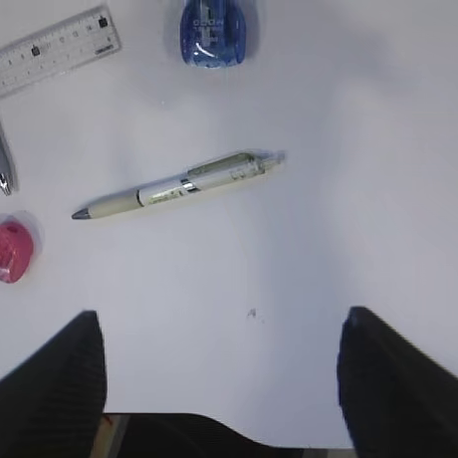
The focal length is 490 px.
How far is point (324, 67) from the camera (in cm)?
28.0
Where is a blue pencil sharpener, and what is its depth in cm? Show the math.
Position in the image: (213, 24)
Opposite edges: (180, 33), (245, 33)
Size in pixels = 245 - 180 = 65 px
Physical size ≈ 3.7 cm
Depth = focal length × physical size / size in pixels = 490 × 3.7 / 65 = 27.9 cm
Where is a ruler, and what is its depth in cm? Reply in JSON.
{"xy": [83, 39], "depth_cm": 31.6}
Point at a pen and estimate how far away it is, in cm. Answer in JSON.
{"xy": [239, 166], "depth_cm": 29.6}
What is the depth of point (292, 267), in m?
0.310
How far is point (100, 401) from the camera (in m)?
0.114
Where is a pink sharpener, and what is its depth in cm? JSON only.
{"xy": [3, 249], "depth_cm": 34.6}
